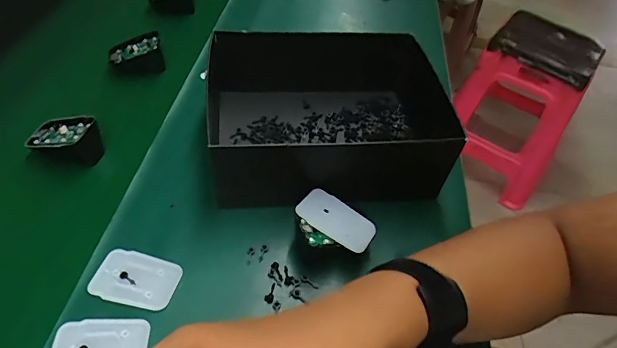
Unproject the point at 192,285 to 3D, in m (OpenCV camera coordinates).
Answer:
(-0.097, 0.094, 0.349)

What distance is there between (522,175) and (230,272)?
1224 millimetres

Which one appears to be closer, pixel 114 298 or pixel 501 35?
pixel 114 298

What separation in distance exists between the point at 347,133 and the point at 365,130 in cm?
2.2

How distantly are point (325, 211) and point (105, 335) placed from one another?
0.198 metres

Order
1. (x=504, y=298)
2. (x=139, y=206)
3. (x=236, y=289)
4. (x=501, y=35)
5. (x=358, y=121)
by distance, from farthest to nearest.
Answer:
1. (x=501, y=35)
2. (x=358, y=121)
3. (x=139, y=206)
4. (x=236, y=289)
5. (x=504, y=298)

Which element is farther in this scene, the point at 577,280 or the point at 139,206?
the point at 139,206

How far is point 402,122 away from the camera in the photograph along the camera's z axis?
0.502 metres

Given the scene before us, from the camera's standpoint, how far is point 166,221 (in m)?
0.387

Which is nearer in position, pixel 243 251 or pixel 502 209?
pixel 243 251

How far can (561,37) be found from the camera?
1.351m

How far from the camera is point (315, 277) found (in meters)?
0.365

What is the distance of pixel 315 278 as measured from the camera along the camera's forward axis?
364 millimetres

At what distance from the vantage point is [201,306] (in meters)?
0.339

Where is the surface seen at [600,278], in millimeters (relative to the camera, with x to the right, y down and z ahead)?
(220, 79, 313)

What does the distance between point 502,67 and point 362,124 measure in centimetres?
86.7

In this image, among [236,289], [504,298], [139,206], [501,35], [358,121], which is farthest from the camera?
[501,35]

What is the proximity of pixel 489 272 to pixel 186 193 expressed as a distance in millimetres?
277

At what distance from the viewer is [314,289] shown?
356mm

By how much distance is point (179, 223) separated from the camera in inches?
15.25

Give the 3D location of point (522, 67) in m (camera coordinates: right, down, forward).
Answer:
(0.596, -0.298, 1.158)

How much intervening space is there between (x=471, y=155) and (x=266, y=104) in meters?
0.949

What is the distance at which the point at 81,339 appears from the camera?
31.1 cm
